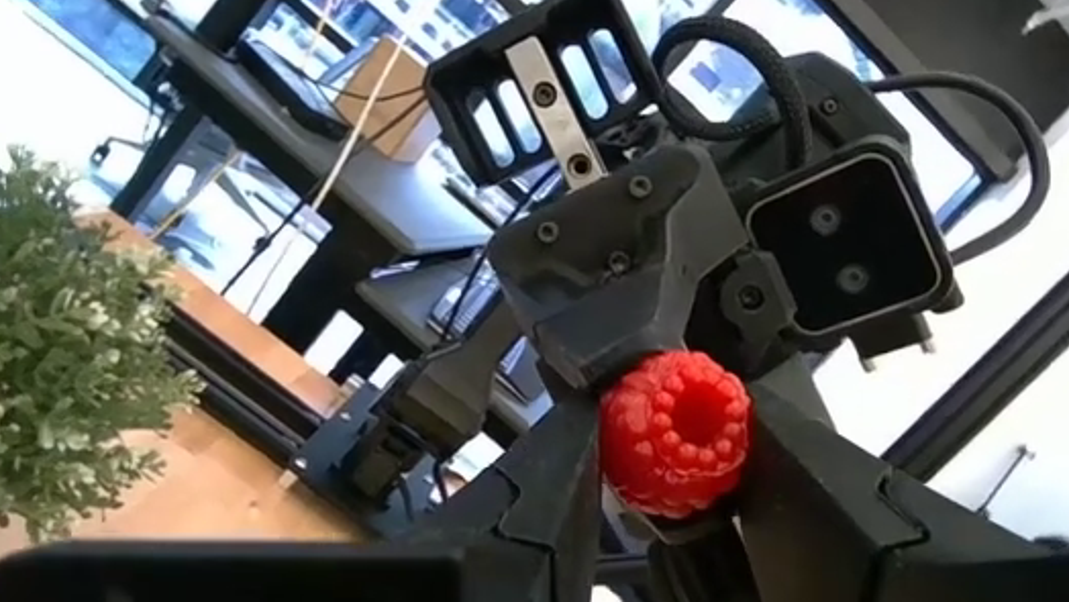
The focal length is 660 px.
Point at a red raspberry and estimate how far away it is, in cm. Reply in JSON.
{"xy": [678, 407], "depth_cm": 9.7}
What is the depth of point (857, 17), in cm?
289.0
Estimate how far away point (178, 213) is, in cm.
212.0
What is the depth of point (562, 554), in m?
0.067
